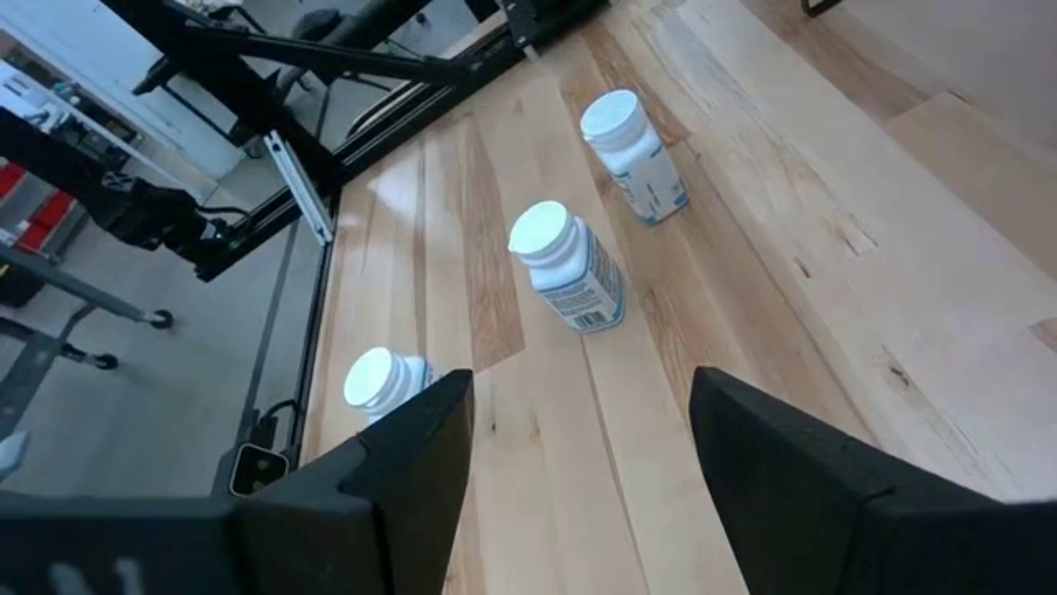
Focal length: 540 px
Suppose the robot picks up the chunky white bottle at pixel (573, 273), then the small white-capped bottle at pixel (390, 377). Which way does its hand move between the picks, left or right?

left

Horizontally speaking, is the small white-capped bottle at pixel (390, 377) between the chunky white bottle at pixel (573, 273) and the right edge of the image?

no

